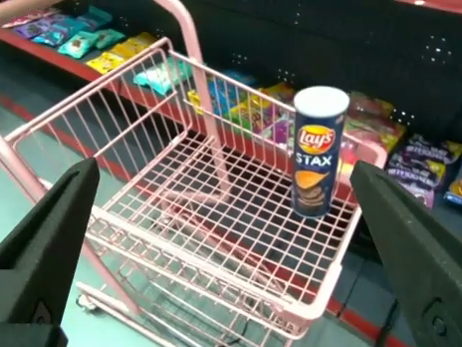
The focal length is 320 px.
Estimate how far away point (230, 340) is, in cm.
97.4
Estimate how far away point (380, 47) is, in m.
0.77
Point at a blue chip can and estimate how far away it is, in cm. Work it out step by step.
Pixel: (317, 150)
Endpoints: (294, 147), (339, 155)
Apparent size = sqrt((339 - 294)^2 + (155 - 147)^2) = 46 px
True size ≈ 6.4 cm
Depth = focal length * true size / apparent size = 320 * 6.4 / 46 = 44.5 cm
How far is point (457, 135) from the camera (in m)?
0.78
